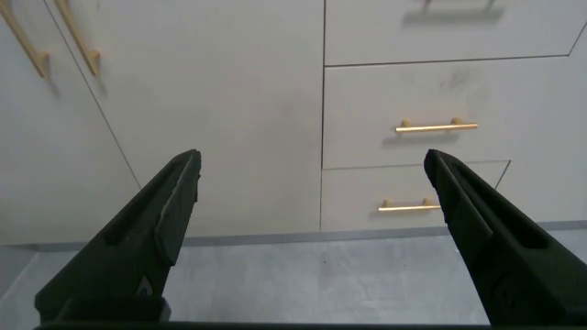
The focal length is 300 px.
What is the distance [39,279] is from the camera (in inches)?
31.38

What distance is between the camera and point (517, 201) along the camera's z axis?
0.690m

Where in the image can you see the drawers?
(431, 128)
